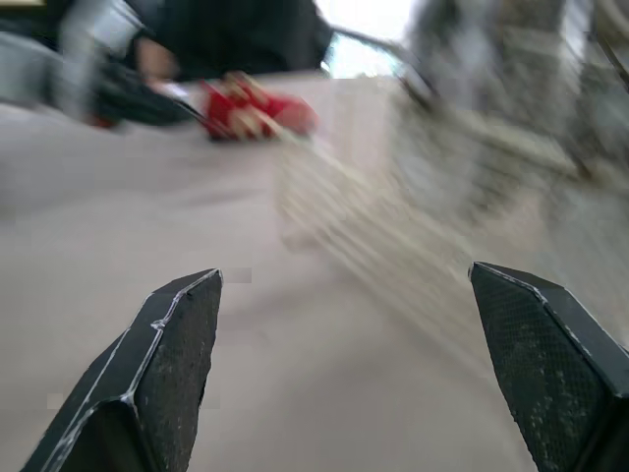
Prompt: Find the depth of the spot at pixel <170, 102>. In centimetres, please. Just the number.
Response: 35.2

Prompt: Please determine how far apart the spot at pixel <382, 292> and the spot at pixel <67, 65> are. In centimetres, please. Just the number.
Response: 31.8

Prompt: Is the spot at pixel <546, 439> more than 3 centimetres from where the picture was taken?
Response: Yep.

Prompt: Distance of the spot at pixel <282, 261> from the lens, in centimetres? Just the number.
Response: 32.7

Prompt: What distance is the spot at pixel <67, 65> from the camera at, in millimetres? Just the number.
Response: 315

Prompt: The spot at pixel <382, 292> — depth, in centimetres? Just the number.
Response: 30.4

